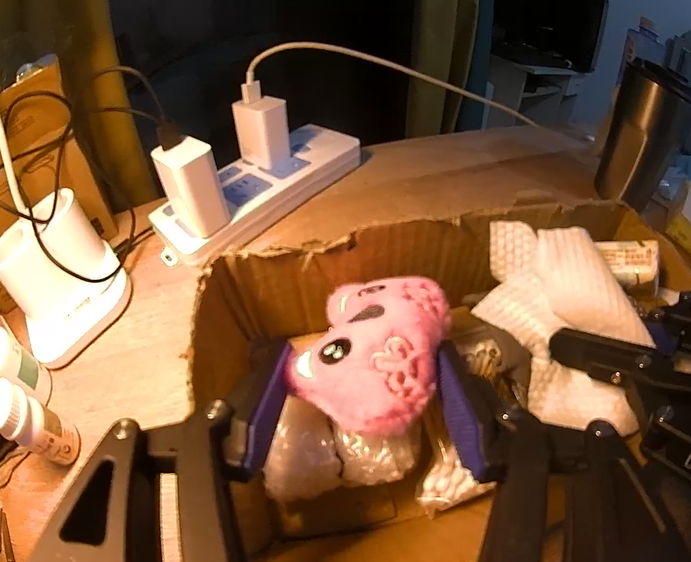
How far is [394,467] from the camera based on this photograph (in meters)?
0.108

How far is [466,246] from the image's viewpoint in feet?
0.511

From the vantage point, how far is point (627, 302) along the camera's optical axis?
0.101 m

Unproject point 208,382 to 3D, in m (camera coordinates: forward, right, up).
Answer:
(0.108, -0.050, -0.037)

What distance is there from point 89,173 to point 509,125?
1171 mm

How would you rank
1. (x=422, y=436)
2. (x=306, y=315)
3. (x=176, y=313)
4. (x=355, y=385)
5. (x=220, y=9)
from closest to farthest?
(x=355, y=385) < (x=422, y=436) < (x=306, y=315) < (x=176, y=313) < (x=220, y=9)

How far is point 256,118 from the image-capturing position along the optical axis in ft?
0.729

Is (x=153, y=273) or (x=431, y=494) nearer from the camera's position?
(x=431, y=494)

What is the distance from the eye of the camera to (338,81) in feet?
2.388

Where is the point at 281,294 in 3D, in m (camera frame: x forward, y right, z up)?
(0.153, -0.030, -0.006)

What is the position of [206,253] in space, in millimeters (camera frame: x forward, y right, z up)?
(208, -94, 18)

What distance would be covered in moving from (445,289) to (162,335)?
17.7 cm

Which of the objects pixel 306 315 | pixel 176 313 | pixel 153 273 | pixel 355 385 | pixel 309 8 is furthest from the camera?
pixel 309 8

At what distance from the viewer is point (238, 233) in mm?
221

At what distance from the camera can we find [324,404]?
0.098 meters

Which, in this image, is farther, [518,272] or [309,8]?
[309,8]

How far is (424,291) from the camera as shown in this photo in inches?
4.93

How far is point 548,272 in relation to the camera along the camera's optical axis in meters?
0.122

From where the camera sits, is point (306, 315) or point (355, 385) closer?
point (355, 385)

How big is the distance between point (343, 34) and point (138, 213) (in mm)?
683

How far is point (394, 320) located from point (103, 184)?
28.7 cm

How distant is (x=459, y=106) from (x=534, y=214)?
0.793m

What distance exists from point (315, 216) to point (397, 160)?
0.388 feet
